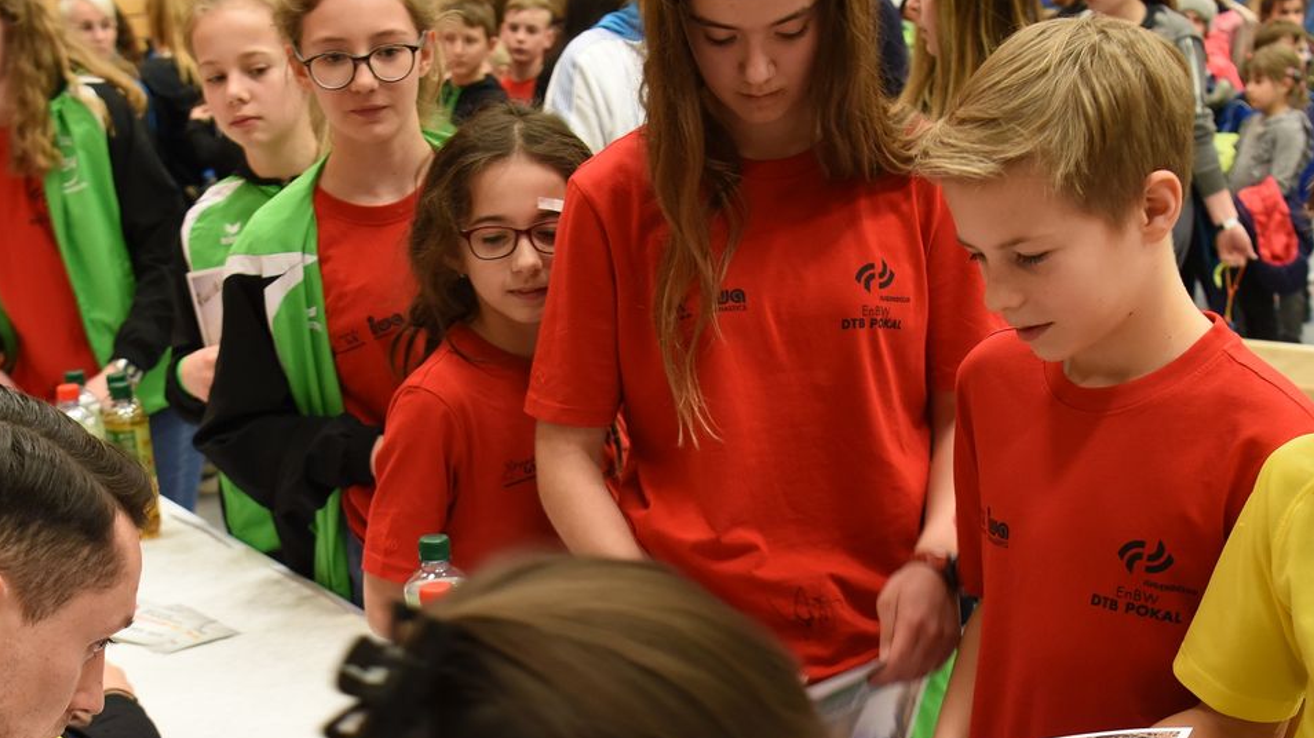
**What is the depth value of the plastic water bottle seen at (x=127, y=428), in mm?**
2905 millimeters

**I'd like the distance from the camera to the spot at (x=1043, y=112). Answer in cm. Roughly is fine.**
161 centimeters

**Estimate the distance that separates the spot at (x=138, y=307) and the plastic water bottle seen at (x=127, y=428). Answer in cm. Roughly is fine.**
32 centimeters

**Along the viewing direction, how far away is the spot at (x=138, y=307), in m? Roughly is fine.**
3.14 meters

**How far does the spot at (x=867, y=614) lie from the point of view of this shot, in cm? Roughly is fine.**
200 centimeters

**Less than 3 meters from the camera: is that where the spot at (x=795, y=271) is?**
yes

